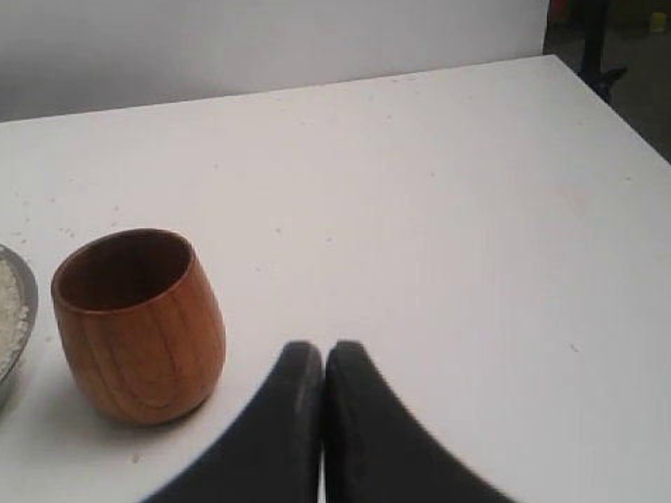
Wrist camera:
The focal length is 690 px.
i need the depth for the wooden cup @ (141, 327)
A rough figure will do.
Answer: 306 mm
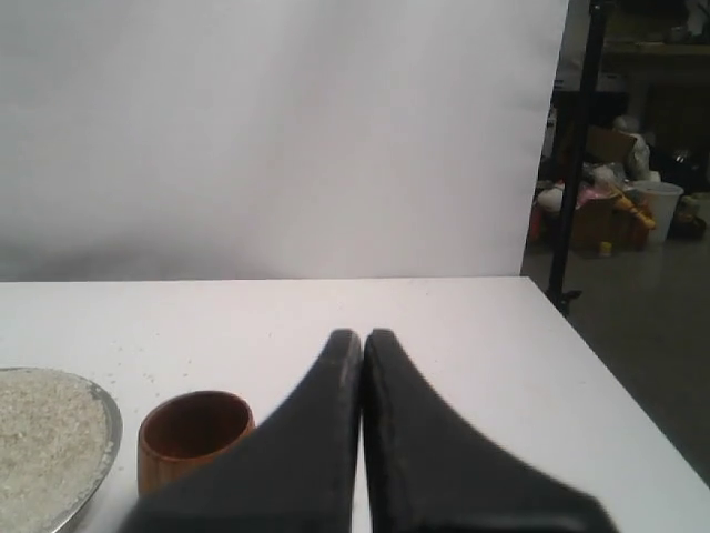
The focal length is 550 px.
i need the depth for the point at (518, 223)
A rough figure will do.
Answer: 723 mm
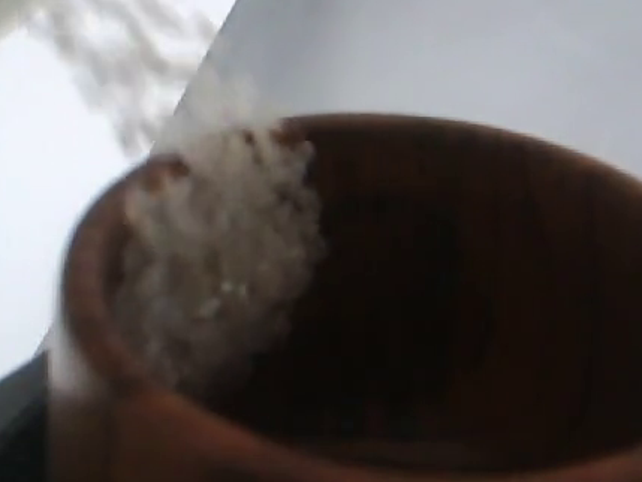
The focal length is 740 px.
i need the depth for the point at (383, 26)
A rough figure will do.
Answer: 356 mm
